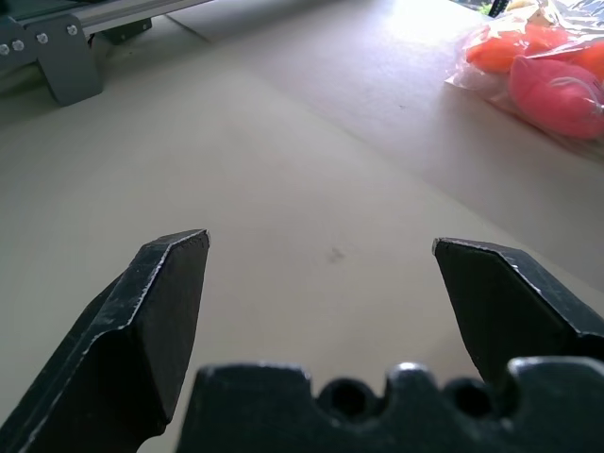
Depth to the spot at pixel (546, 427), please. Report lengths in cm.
4.3 cm.
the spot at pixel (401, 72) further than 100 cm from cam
No.
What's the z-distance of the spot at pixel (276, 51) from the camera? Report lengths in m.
0.407 m.
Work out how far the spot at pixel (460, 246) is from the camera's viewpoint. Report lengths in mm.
90 mm.
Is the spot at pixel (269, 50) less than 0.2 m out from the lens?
No.
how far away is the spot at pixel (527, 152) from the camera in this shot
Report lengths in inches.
13.2 in.
